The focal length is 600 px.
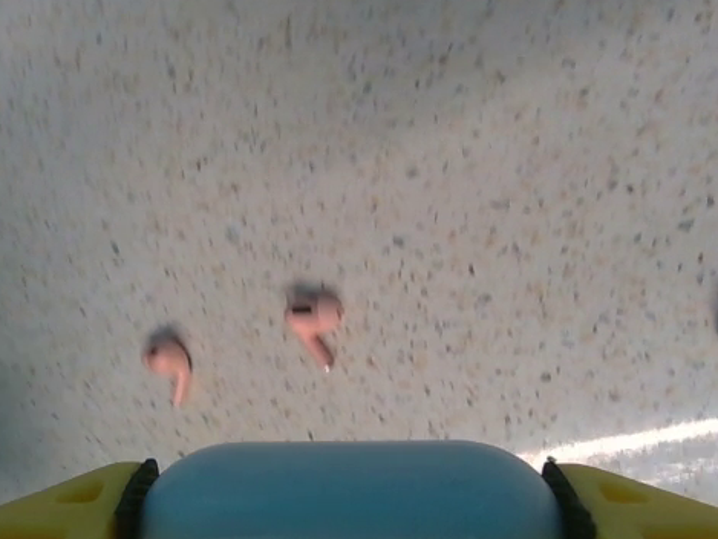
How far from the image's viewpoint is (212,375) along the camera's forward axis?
0.273m

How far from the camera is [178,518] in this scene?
0.235 feet

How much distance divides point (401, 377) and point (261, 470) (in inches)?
6.72

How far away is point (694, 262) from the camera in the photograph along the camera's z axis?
198 mm

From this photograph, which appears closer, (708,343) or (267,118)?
(708,343)

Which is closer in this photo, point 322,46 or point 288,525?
point 288,525

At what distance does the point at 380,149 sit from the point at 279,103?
0.045 metres

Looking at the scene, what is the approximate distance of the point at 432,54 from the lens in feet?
0.694

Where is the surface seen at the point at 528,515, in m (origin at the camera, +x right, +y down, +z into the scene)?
(0.021, 0.030, 0.073)

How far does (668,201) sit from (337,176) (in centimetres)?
11.6

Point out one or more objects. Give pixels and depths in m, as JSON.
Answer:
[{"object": "white charging case", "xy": [349, 532], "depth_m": 0.070}, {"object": "pink earbuds", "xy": [169, 359], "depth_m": 0.265}]

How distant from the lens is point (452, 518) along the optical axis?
71 mm

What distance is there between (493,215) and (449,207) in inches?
0.64

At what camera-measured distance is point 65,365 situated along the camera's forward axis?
302mm

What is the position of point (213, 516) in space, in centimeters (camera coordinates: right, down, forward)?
(-1.7, 3.0, 7.1)

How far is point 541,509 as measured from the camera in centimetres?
7.5

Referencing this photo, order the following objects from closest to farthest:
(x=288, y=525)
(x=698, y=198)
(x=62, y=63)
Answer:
(x=288, y=525), (x=698, y=198), (x=62, y=63)

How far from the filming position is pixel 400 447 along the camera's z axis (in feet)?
0.261
